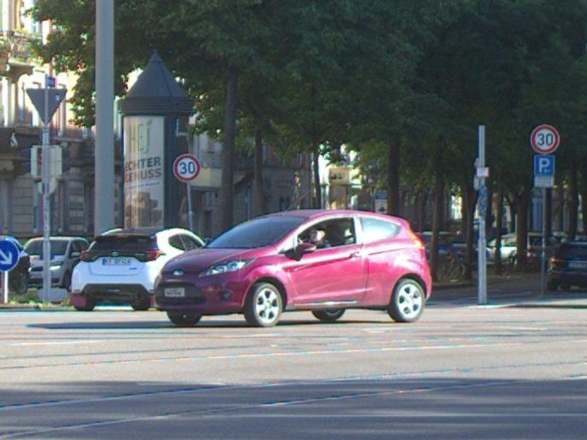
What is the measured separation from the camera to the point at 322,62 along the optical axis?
225 feet

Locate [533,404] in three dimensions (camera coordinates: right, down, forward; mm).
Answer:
(1761, 1348, 21815)

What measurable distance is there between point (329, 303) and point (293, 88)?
3788cm

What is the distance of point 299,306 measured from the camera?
120 feet

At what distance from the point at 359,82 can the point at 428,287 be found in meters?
36.9

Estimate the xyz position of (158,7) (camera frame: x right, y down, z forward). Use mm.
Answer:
(-3136, -4914, 68554)

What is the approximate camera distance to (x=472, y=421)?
2018 centimetres

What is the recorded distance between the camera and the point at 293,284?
36687 millimetres

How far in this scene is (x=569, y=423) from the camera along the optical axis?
20077 millimetres

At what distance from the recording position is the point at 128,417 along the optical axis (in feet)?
66.6

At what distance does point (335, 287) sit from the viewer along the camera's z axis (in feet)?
122

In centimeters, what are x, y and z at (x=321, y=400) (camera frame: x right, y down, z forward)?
(21, 133, 2180)

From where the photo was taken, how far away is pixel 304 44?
76.0m

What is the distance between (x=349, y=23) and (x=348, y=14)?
213 mm

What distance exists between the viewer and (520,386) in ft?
77.9
